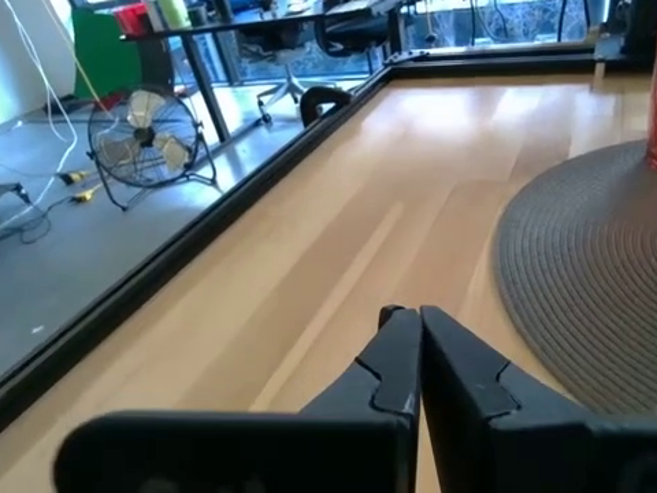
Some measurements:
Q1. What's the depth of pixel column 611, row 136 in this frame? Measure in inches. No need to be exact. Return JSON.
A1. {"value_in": 17}

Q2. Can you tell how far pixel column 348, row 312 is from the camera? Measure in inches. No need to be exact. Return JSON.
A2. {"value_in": 12}

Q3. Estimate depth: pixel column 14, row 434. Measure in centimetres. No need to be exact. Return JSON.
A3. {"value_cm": 29}

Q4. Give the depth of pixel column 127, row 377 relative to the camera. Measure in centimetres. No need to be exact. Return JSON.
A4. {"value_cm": 31}

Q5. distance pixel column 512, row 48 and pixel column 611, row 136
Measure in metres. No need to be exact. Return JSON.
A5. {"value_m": 0.31}

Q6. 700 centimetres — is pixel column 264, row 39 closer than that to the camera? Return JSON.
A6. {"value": true}

